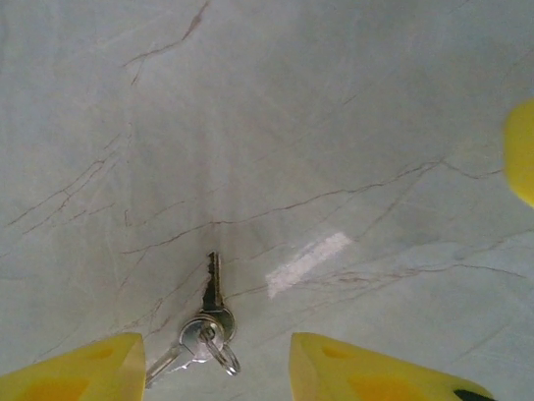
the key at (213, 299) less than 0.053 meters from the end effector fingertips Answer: Yes
